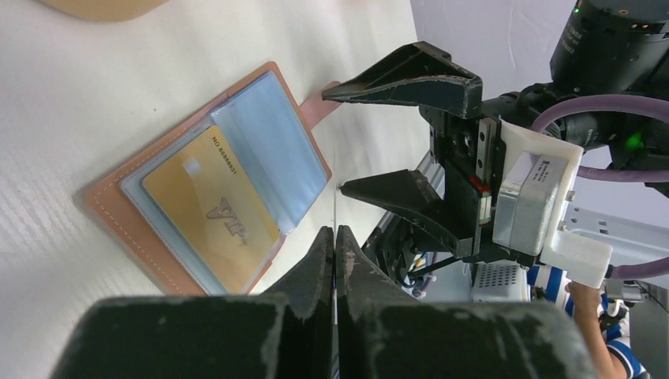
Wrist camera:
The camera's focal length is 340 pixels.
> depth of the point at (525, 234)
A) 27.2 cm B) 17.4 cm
B
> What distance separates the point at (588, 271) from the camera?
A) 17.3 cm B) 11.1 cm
A
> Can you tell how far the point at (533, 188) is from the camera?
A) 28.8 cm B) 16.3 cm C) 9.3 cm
B
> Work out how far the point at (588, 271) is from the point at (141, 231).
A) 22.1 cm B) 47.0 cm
A
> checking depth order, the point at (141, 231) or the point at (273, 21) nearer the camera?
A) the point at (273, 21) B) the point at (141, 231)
B
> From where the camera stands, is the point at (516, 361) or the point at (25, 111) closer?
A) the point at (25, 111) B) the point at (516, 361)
B
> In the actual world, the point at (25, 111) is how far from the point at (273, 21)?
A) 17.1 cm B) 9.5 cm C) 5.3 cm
A
